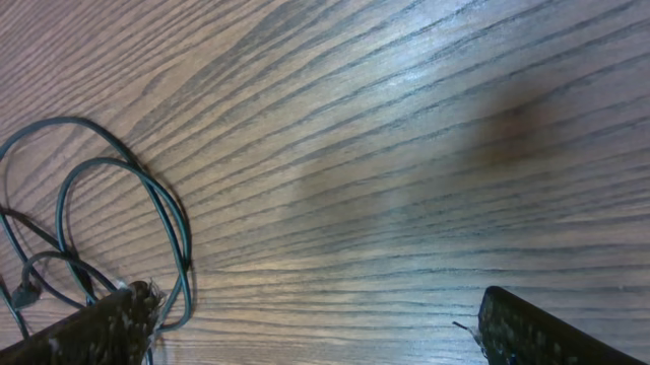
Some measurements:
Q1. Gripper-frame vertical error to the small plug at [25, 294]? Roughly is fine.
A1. down: 15 cm

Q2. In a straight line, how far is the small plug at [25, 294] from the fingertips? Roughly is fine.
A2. 35 cm

